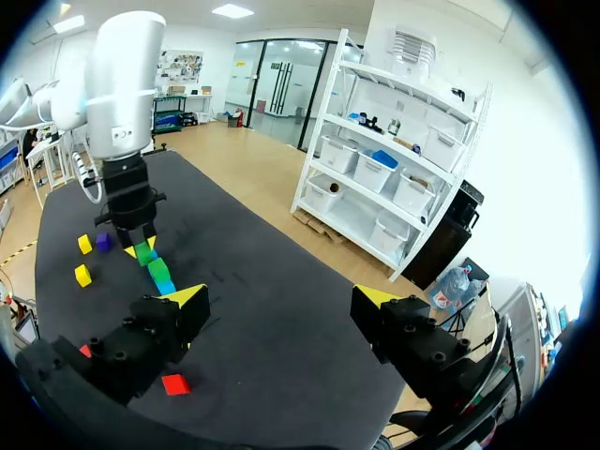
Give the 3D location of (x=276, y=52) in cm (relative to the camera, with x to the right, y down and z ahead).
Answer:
(-23.3, -328.4, 290.0)

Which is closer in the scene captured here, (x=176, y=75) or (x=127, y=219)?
(x=127, y=219)

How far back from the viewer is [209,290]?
34.4cm

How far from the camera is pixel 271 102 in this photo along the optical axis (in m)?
3.43

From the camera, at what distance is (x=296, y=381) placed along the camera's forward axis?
0.24 metres

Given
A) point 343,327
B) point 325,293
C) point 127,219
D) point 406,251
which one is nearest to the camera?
point 127,219

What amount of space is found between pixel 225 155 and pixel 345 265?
2185 mm

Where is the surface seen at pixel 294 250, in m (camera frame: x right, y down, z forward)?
(0.017, 0.078, 0.483)

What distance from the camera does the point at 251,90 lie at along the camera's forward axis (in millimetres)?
3539

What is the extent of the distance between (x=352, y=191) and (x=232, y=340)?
1819 millimetres

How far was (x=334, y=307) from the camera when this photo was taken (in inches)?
14.80

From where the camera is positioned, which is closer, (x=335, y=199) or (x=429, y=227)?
(x=429, y=227)

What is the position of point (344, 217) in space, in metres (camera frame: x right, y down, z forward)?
(0.499, -0.016, 1.704)

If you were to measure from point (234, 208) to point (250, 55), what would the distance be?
4.48 meters

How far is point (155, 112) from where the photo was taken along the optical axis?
8.908 feet

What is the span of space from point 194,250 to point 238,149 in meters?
2.79

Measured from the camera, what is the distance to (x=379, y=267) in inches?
60.45

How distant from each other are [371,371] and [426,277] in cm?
148.5

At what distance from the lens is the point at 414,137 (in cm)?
133.1

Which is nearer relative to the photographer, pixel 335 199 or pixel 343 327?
pixel 343 327

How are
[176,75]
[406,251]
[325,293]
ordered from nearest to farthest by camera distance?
[325,293] < [406,251] < [176,75]

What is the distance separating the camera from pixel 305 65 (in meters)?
2.71

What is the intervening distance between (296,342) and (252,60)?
4748 millimetres
